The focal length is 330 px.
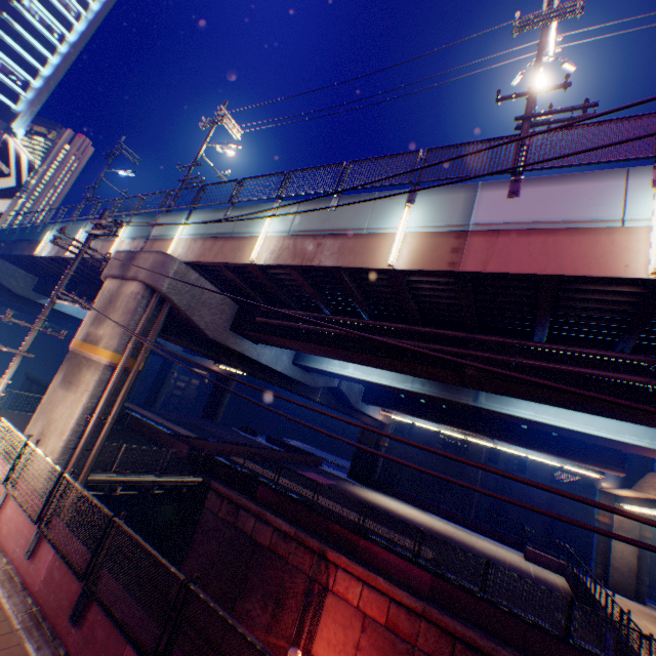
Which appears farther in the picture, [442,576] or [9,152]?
[9,152]

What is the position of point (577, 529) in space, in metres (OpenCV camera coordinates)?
(28.30, 22.84, 37.19)

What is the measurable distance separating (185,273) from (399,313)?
28.3 feet

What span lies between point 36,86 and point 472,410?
56495 mm

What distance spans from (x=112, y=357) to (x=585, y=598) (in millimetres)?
25208

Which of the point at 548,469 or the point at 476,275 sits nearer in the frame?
the point at 476,275

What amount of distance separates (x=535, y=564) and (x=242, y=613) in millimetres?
22494

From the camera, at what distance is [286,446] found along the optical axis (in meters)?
42.4

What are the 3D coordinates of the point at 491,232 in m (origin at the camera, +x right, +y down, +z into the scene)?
(3.79, -2.22, 7.61)

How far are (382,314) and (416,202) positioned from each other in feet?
14.1

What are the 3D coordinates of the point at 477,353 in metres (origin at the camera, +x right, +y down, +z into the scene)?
(4.40, 0.74, 9.68)

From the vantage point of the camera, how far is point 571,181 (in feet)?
23.5

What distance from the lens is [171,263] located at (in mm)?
12781

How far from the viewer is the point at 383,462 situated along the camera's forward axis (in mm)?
50625

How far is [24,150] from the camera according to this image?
18.7 metres

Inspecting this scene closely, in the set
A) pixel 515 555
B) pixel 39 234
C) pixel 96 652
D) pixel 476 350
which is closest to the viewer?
pixel 96 652

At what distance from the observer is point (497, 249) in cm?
738

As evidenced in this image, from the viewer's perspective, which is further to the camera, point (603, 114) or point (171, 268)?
point (171, 268)

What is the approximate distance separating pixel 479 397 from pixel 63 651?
14549 millimetres

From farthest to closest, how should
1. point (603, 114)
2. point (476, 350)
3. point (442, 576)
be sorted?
point (442, 576) → point (476, 350) → point (603, 114)

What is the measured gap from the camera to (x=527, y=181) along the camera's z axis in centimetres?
765

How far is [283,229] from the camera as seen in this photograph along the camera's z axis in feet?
36.4

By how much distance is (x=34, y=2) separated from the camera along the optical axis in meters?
37.1
